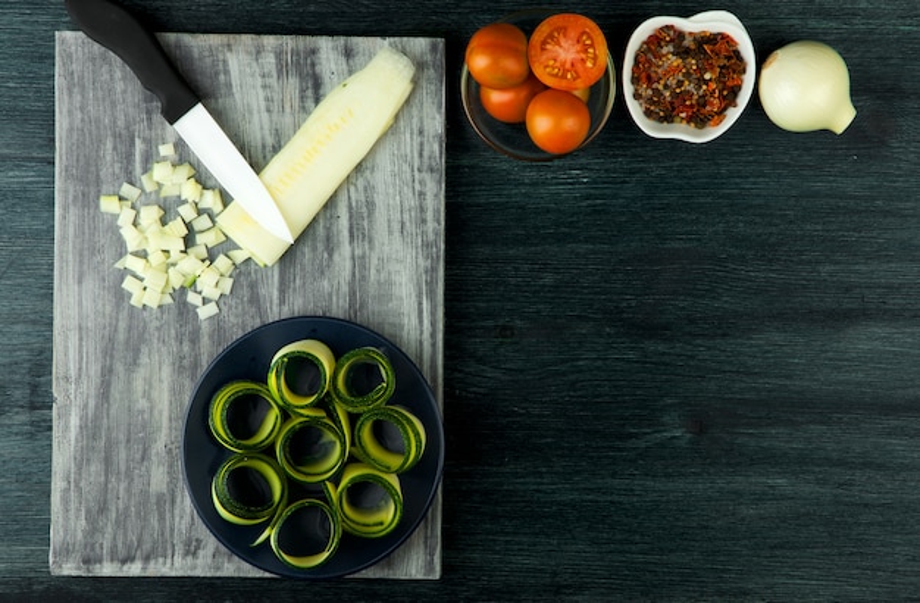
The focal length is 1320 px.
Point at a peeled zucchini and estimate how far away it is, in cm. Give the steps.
Position in the image: (325, 152)
Edges: (243, 247), (406, 56)
Size in pixels = sqrt((406 - 243)^2 + (247 - 56)^2) = 251 px
Physical size ≈ 19.8 cm
Distance = focal length * physical size / size in pixels = 1320 * 19.8 / 251 = 104.1 cm
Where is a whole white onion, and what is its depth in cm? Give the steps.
Position in the image: (807, 88)
Edges: (769, 56), (850, 122)
Size in pixels = sqrt((850 - 769)^2 + (122 - 56)^2) = 104 px
Physical size ≈ 8.2 cm
Distance = focal length * physical size / size in pixels = 1320 * 8.2 / 104 = 104.1 cm
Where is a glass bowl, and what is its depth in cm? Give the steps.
Position in the image: (518, 131)
Edges: (469, 121), (615, 83)
Size in pixels = sqrt((615 - 469)^2 + (121 - 83)^2) = 151 px
Physical size ≈ 11.9 cm
Distance = focal length * physical size / size in pixels = 1320 * 11.9 / 151 = 104.0 cm
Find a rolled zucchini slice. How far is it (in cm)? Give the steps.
Position in the image: (250, 491)
Edges: (228, 459), (272, 527)
Size in pixels = sqrt((272 - 228)^2 + (527 - 459)^2) = 81 px
Physical size ≈ 6.1 cm
Distance = focal length * physical size / size in pixels = 1320 * 6.1 / 81 = 99.4 cm
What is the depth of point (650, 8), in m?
1.06
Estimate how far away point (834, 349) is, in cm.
108.5
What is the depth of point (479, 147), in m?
1.07
